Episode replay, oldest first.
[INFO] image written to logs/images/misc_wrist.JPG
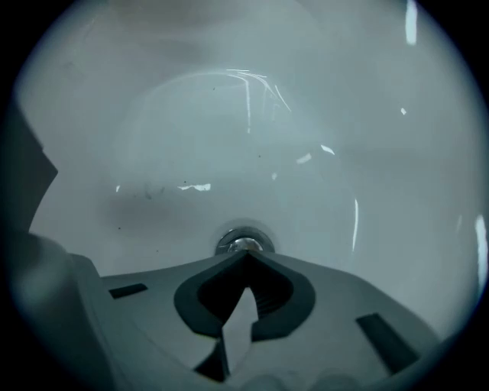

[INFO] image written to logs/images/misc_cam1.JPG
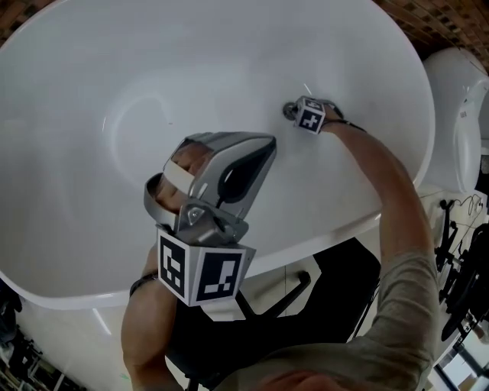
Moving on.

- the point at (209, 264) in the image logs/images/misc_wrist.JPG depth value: 3.0 in
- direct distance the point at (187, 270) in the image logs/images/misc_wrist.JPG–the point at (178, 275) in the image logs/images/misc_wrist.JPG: 0.3 in
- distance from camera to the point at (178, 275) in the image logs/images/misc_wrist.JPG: 2.2 in
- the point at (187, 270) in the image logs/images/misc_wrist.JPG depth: 2.5 in
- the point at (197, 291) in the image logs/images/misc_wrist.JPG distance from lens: 2.0 in
